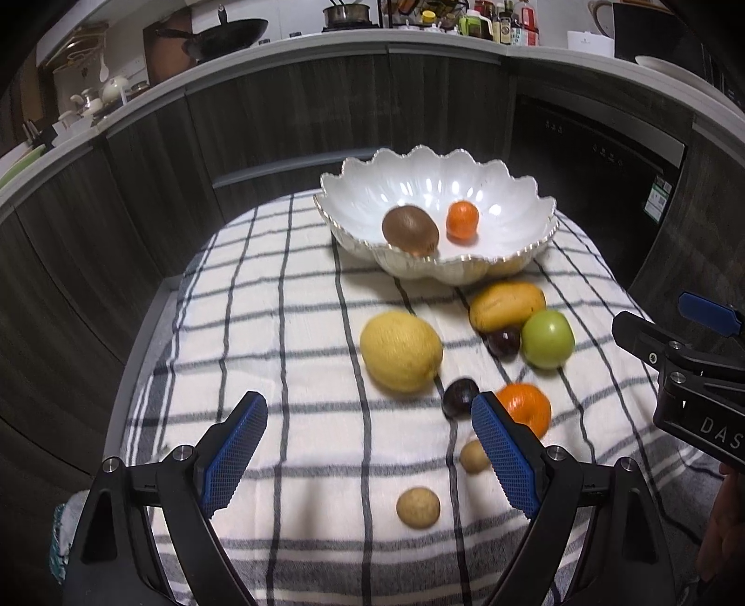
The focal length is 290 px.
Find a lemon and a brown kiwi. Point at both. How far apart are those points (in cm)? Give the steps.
Lemon: pixel (401, 357), depth ~ 18.1 cm
Brown kiwi: pixel (410, 230), depth ~ 27.2 cm
Gap across the image ~ 11.4 cm
Depth gap = 27.2 - 18.1 = 9.1 cm
Straight-line distance = sqrt(gap across the image**2 + depth gap**2) = sqrt(11.4**2 + 9.1**2) = 14.6 cm
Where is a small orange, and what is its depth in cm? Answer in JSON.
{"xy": [462, 220], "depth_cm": 29.6}
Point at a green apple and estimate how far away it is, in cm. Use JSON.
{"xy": [547, 339], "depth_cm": 19.1}
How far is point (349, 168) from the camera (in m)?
0.36
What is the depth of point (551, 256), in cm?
31.2
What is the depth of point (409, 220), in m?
0.27
